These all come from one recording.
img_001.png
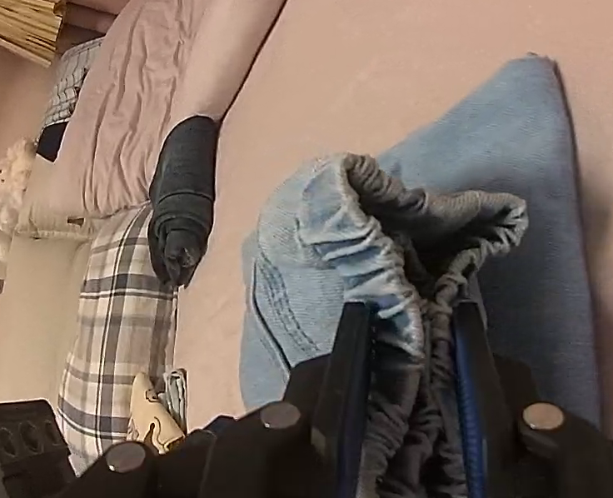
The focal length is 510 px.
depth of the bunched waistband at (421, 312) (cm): 11.7
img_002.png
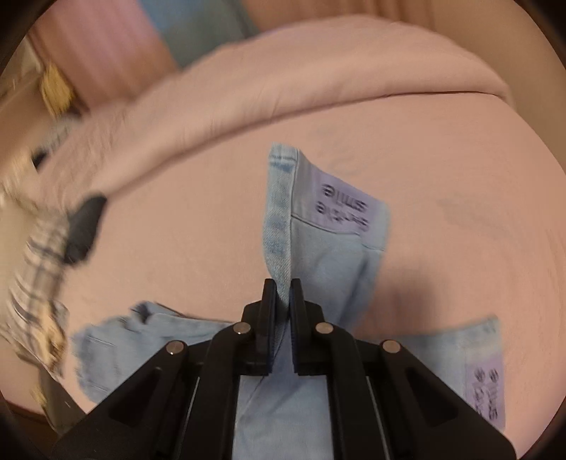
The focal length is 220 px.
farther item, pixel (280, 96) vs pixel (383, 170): pixel (280, 96)
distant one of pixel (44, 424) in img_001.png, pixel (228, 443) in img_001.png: pixel (44, 424) in img_001.png
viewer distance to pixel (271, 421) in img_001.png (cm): 8.6
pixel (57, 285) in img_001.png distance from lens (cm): 133.0
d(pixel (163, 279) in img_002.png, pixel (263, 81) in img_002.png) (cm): 38.5
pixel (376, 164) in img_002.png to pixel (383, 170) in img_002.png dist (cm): 1.4
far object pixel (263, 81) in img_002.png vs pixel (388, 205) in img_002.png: pixel (263, 81) in img_002.png
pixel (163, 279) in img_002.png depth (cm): 28.9
